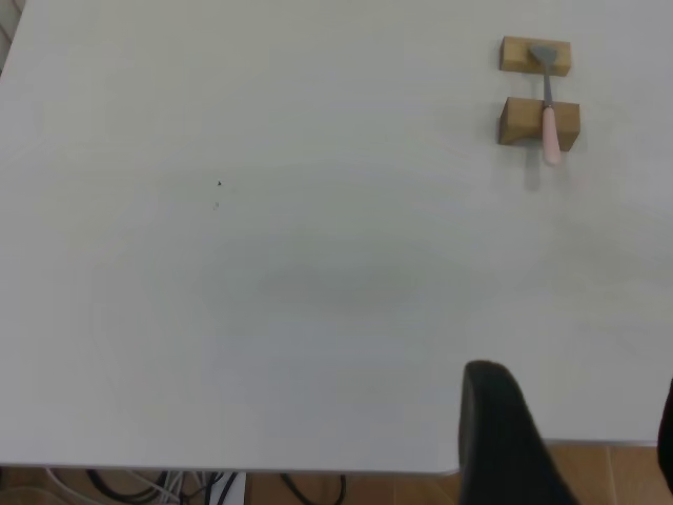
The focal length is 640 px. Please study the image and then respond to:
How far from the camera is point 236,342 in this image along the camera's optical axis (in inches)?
19.58

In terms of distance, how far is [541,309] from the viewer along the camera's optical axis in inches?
20.06

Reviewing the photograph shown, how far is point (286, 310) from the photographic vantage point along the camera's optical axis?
509 mm

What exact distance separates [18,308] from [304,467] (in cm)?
25.7

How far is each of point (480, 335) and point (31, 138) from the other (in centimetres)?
42.7

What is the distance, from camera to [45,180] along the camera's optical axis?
22.11 inches

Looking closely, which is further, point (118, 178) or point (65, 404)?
point (118, 178)

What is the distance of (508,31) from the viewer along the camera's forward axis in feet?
2.10

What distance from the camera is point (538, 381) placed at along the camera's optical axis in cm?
48.4

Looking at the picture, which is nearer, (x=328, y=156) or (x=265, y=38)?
(x=328, y=156)

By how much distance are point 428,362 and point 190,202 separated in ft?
0.79

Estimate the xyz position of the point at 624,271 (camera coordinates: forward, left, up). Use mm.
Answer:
(524, -226, -9)

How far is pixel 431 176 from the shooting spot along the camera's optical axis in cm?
56.4

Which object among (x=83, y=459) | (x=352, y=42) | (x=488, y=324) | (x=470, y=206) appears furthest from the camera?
(x=352, y=42)

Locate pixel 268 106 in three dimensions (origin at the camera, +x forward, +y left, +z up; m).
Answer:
(0.597, 0.069, 0.142)

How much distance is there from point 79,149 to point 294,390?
11.56 inches

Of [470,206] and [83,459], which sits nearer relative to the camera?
[83,459]

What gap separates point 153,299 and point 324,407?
6.37 inches

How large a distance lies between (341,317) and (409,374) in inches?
2.71

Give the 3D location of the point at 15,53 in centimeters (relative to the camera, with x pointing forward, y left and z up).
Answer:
(62.5, 31.6, 20.0)

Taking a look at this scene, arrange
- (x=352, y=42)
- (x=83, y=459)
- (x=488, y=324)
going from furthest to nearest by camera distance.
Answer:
(x=352, y=42) → (x=488, y=324) → (x=83, y=459)

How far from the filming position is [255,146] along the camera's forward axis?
0.58m

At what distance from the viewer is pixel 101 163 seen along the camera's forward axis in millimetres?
569
